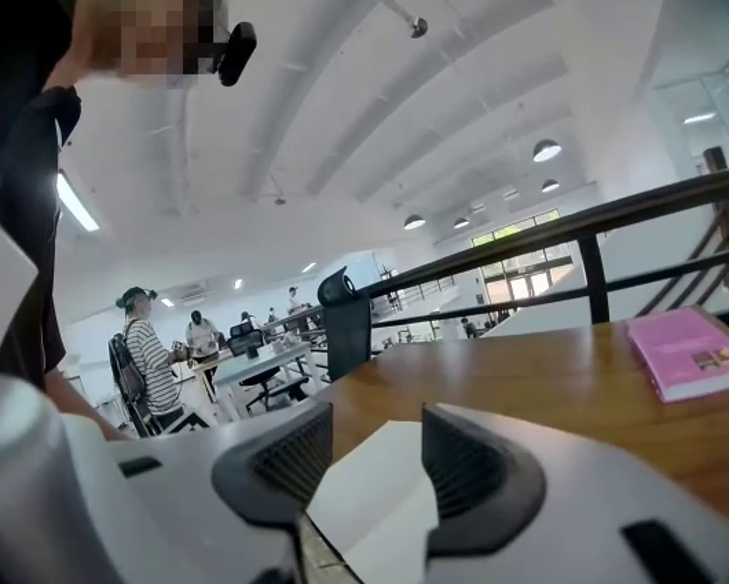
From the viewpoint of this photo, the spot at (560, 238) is 0.46 m away.
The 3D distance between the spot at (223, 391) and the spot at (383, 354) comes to 1.35 m.
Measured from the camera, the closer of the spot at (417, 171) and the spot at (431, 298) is the spot at (417, 171).
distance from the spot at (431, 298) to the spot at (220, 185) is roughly 6.01 m
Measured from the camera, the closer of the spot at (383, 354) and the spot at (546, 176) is the spot at (383, 354).
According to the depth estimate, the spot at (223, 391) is 1.31 m from the camera.
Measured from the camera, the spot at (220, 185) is 3.04 m away.
